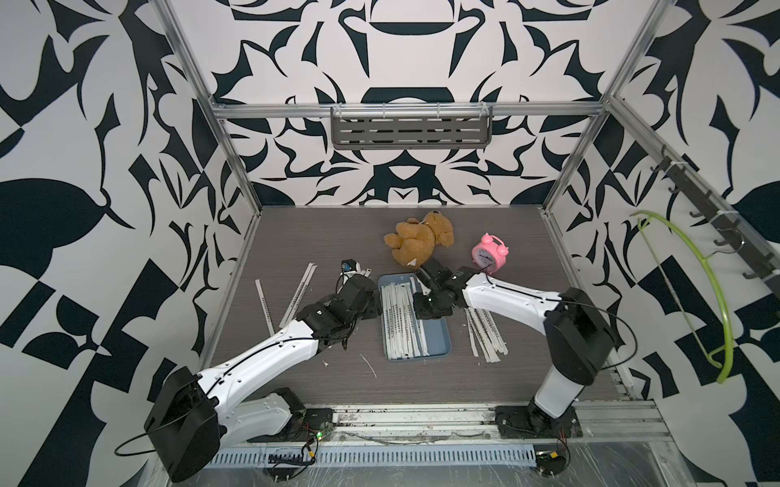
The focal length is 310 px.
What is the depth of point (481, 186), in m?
1.203
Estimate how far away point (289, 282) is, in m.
1.004
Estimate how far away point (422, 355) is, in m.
0.858
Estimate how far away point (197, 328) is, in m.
0.912
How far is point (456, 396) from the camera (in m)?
0.803
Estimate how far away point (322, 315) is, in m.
0.585
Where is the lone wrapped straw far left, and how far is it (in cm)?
(258, 285), 100.2 cm
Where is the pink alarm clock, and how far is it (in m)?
(489, 256), 0.993 m
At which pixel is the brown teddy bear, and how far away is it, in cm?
(413, 241), 97.6 cm
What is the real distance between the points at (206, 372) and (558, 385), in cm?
59.4
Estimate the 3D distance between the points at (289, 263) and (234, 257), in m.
0.244
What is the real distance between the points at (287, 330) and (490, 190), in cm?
96.5
